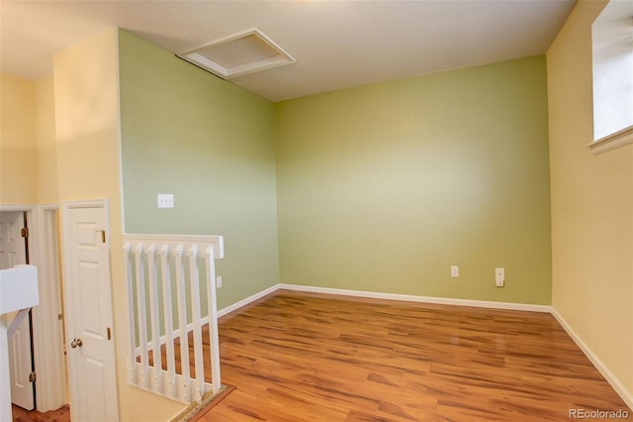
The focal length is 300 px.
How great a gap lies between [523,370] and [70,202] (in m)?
3.55

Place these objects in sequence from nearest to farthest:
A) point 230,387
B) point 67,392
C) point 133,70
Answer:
point 230,387 < point 133,70 < point 67,392

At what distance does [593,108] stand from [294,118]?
2913 mm

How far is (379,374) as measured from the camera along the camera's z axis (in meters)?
1.97

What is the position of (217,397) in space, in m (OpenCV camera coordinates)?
(-0.59, 1.10, 1.79)

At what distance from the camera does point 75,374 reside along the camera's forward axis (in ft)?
8.40

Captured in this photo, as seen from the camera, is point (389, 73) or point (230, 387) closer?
point (230, 387)

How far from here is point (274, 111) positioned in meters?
4.03

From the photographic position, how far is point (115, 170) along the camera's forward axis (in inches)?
87.7

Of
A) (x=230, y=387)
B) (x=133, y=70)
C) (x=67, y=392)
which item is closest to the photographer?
(x=230, y=387)

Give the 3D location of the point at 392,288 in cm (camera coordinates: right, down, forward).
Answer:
(86, 88, 344)

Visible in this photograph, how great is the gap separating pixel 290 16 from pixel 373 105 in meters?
1.57

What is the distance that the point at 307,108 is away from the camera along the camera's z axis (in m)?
3.83

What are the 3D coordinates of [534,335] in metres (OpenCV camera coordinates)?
(1.74, 0.99, 2.41)

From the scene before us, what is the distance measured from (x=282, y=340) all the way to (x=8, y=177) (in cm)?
289

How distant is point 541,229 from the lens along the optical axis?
2.84m

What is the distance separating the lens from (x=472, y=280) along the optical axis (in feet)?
10.2

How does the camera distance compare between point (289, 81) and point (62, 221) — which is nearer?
point (62, 221)

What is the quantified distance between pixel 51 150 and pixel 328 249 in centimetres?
299

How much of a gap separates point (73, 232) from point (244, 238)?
5.04 feet

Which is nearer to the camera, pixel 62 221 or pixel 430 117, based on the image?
pixel 62 221

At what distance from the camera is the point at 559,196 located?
2.58 metres

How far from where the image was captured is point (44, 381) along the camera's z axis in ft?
9.72
